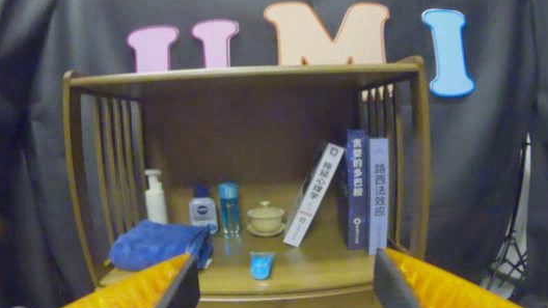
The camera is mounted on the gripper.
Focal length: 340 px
Between point column 288, row 17 and point column 400, row 190, which is further from where the shot was taken? point column 288, row 17
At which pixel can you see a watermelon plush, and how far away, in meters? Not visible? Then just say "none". none
Is there a folded blue cloth in this image? yes
what's the real distance point column 171, row 140 to point column 545, row 154 approximately 1.197m
Locate the lidded cup and estimate the distance from the camera (meters). Not visible? Then just say "none". column 267, row 218, 0.717m
